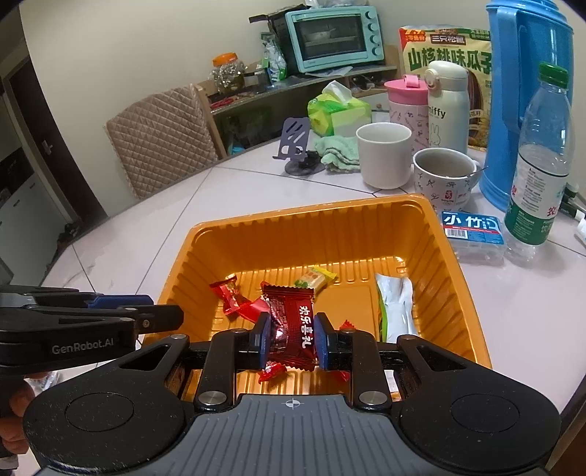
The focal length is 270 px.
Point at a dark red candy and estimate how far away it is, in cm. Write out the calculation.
Position in the image: (293, 326)
Edge pixels: (287, 286), (290, 367)
Span in pixels = √((290 − 287)² + (367 − 286)²) = 81 px
Physical span ≈ 4.4 cm
Distance = focal length × physical span ÷ span in pixels = 270 × 4.4 ÷ 81 = 14.7 cm
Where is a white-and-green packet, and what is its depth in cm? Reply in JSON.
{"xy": [396, 308], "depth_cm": 22.7}
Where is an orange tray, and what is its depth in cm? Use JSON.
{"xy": [445, 278], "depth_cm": 19.9}
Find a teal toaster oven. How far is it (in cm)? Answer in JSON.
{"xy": [333, 37], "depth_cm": 91.9}
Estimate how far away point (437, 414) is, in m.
0.047
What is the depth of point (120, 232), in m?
0.506
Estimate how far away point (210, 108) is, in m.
0.896
